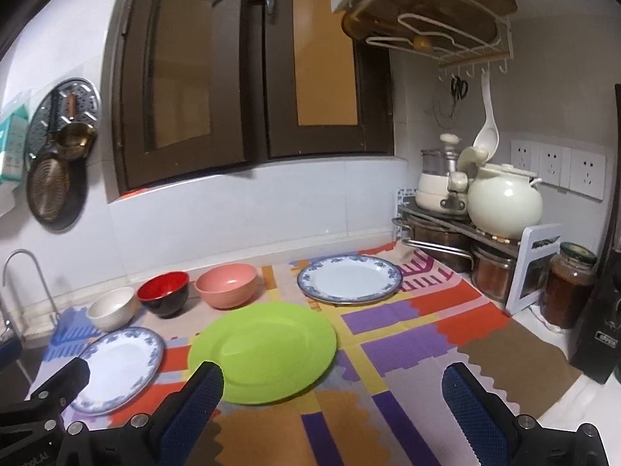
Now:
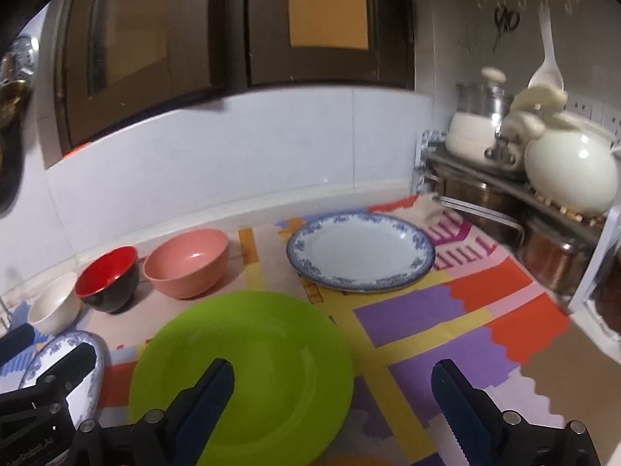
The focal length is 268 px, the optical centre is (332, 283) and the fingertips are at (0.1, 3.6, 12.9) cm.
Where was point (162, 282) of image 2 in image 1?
[210, 294]
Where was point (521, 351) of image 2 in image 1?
[459, 338]
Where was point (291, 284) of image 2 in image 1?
[299, 300]
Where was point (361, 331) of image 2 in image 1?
[345, 326]
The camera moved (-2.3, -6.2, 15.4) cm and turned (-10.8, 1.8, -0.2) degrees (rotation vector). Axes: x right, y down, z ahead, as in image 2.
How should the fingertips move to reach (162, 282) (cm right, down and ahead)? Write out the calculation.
In image 1: (210, 294)
Lens distortion: too large to triangulate
Estimated depth ≈ 26.8 cm
Right of the camera ≈ -19.9 cm
Down from the camera ≈ -0.1 cm
From the fingertips = (right, down, depth) - fingertips = (-19.9, -0.1, 26.8) - (0.1, 3.6, 12.9) = (-20.0, -3.7, 13.9) cm
Is that point where the fingertips would close? no
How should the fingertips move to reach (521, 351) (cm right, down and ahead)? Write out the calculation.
In image 1: (459, 338)
Lens distortion: too large to triangulate
Estimated depth ≈ 23.6 cm
Right of the camera ≈ 20.9 cm
Down from the camera ≈ 7.5 cm
From the fingertips = (right, down, depth) - fingertips = (20.9, 7.5, 23.6) - (0.1, 3.6, 12.9) = (20.8, 3.9, 10.7) cm
Is that point where the fingertips would close? no
